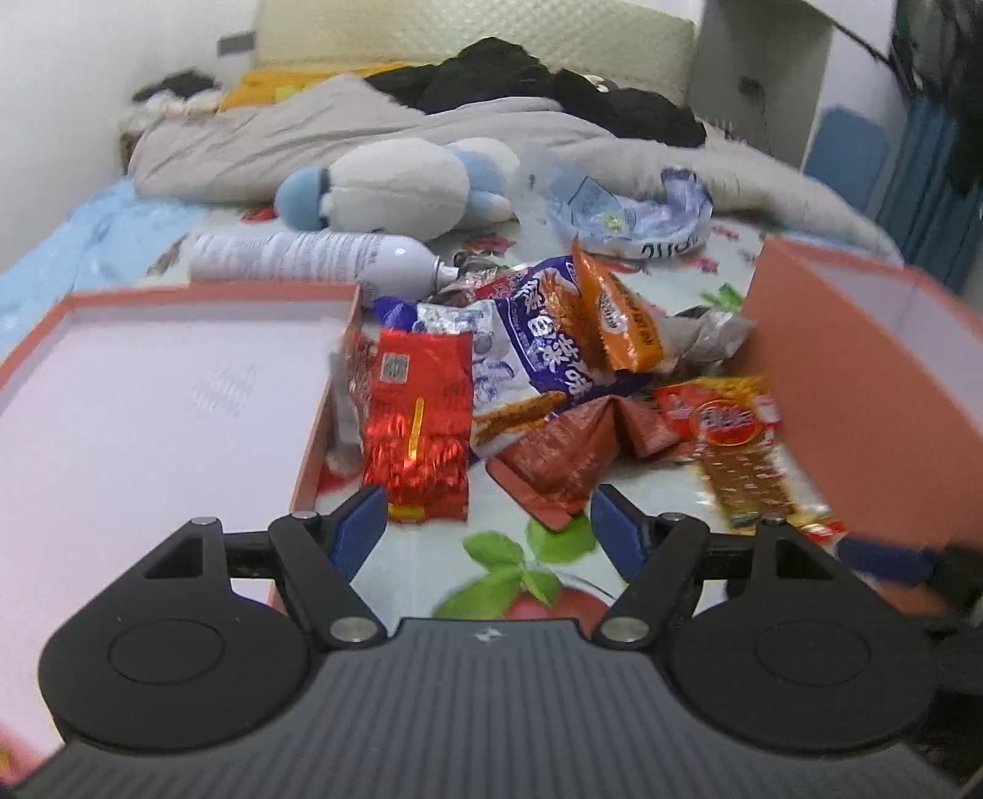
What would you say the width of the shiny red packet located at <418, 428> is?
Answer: 5.4 centimeters
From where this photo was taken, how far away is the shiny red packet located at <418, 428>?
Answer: 23.2 centimeters
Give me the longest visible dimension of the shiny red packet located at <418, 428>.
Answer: 10.1 centimeters
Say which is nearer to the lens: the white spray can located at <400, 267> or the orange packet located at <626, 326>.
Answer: The orange packet
